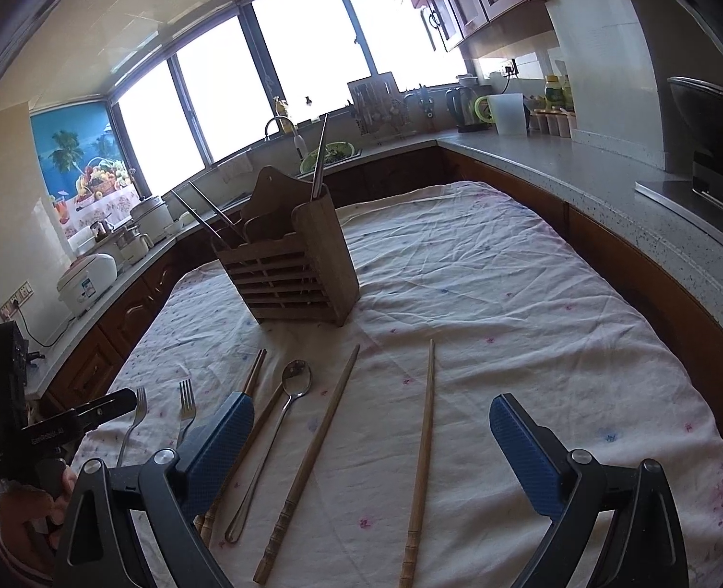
Query: Estimate the camera's range to the surface at column 361, row 553.
Result: Looks like 12.8cm.
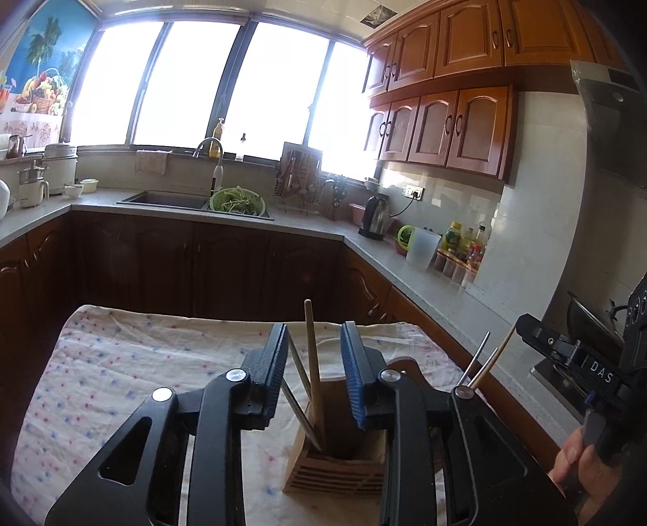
Query: Estimate the camera's range to the surface at column 475, row 279.
Result: Looks like 83.0cm.
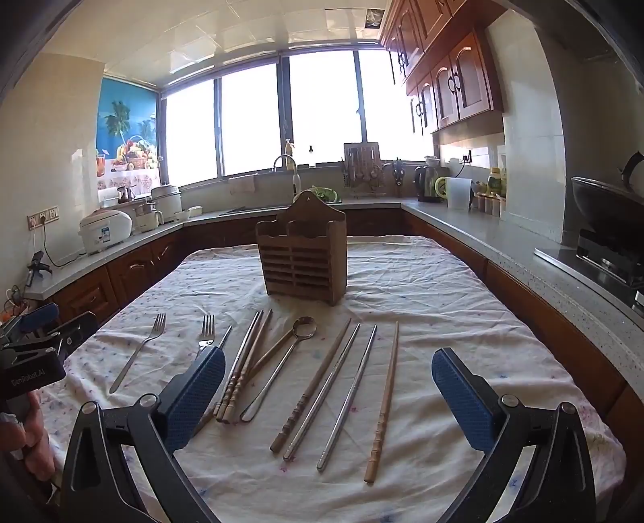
Query: Estimate the camera's range to the surface at column 281, row 83.
Result: Looks like 170.7cm.
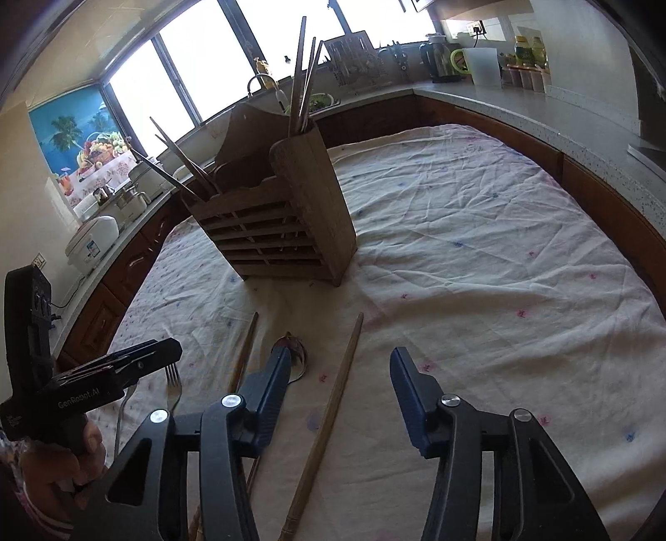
Query: Estimate the camera's range to the surface at column 140, row 328.
Result: Looks like 33.6cm.
